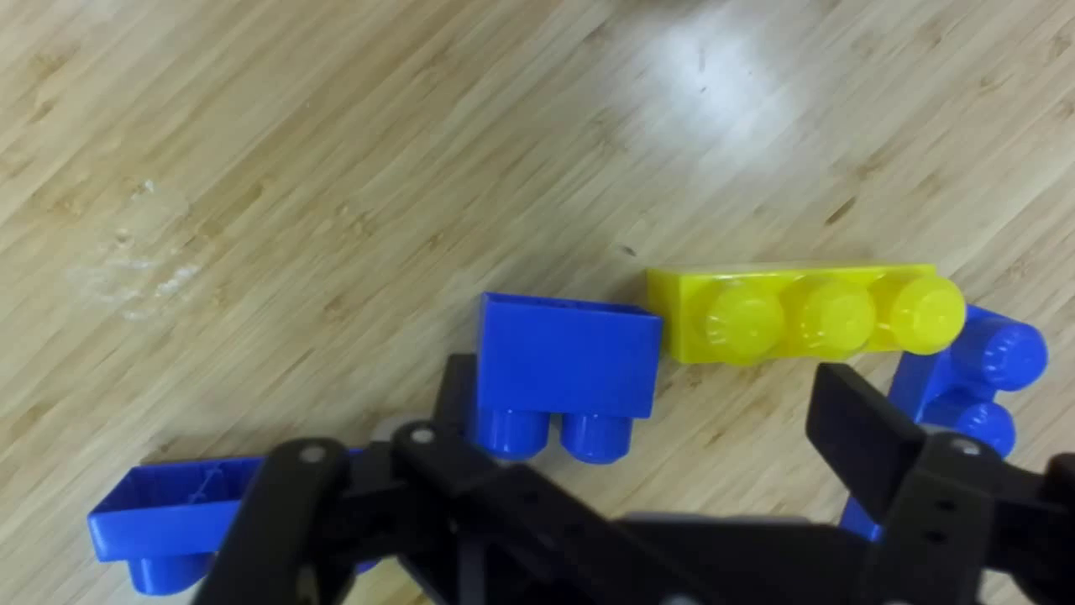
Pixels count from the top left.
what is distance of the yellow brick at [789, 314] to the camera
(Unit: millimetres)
Looks like 204 mm.

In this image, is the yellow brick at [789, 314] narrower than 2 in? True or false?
True

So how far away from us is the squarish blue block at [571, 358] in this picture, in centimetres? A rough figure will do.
The depth is 22 cm.

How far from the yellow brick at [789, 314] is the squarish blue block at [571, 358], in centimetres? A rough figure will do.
Approximately 7 cm.

